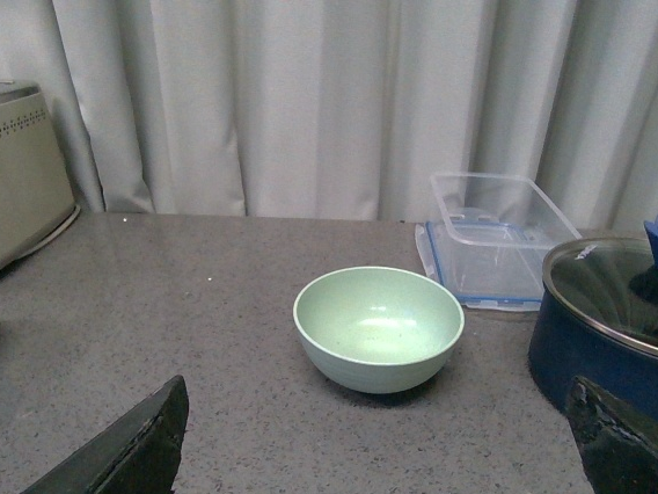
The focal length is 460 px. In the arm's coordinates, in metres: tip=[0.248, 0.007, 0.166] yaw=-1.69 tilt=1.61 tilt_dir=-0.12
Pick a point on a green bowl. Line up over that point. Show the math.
Green bowl: pixel (379, 328)
Going straight down, the gripper lands: below the image
Error right in the image ≈ 0.034 m
Error up in the image ≈ 0.279 m
Image right, in the arm's axes = (cos(yaw), sin(yaw)) = (cos(-1.69), sin(-1.69)) = (-0.119, -0.993)
Image up, in the arm's axes = (-sin(yaw), cos(yaw)) = (0.993, -0.119)
Move = error right × image right + error up × image up = 0.034 × (-0.119, -0.993) + 0.279 × (0.993, -0.119) = (0.273, -0.067) m
Target = tip + move = (0.248, 0.007) + (0.273, -0.067) = (0.521, -0.060) m
Distance to move = √(0.273² + (-0.067)²) = 0.281 m
Already lined up (within 0.02 m)? 0.281 ≥ 0.02, so no
